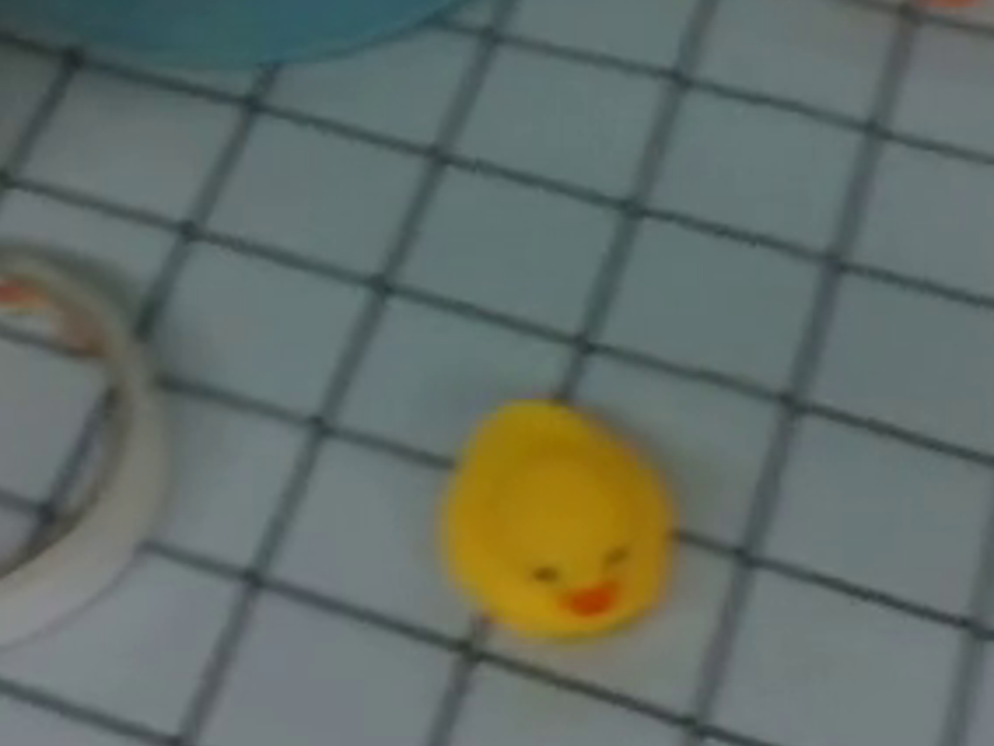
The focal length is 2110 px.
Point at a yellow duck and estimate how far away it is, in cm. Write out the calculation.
Pixel: (558, 513)
Endpoints: (442, 520), (670, 520)
Size in the image = 670 - 442 = 228 px
Physical size ≈ 4.7 cm
Depth = focal length · physical size / size in the image = 2110 · 4.7 / 228 = 43.5 cm
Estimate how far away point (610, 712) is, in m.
0.435
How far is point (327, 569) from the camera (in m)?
0.456
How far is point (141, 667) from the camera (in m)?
0.445
